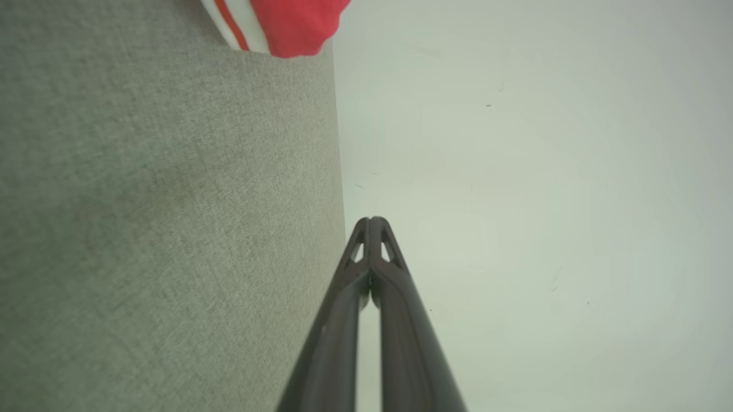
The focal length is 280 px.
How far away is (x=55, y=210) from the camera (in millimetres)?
78

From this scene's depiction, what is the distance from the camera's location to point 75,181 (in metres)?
0.084

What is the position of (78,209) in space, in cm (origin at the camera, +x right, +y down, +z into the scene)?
(-9.0, 0.4, 8.5)

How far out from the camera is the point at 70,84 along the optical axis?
79mm

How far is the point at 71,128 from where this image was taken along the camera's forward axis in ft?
0.265

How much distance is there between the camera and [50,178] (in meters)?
0.076

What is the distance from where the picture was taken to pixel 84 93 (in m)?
0.084

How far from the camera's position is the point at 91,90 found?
0.283 feet

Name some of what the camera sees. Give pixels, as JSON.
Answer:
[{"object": "garment", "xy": [286, 23]}]

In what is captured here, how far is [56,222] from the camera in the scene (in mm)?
78
